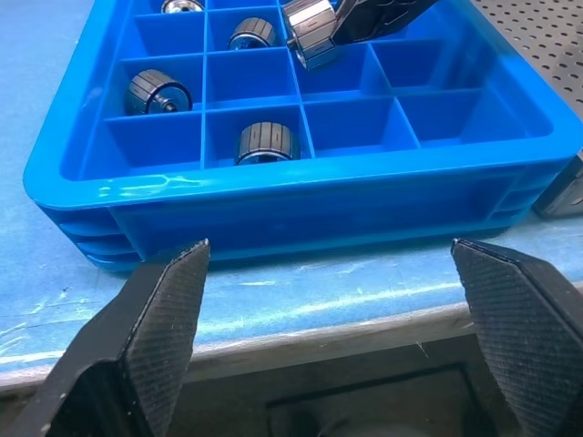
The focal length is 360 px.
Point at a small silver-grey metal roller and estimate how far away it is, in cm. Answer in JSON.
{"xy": [266, 141], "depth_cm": 18.0}
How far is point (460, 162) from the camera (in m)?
0.139
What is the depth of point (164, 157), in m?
0.206
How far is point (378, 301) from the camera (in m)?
0.174
